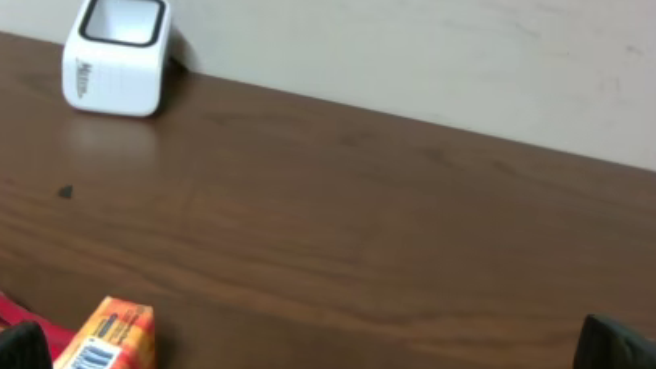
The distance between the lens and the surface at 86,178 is 39.6 centimeters.
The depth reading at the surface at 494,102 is 57.8 centimeters.
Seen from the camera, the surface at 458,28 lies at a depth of 54.1 centimeters.
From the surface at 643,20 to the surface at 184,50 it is 47.7 centimeters.
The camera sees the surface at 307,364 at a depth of 29.4 centimeters.
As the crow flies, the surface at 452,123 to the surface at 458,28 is 10.7 centimeters.
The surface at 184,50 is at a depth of 58.4 centimeters.
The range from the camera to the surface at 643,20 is 52.0 centimeters.
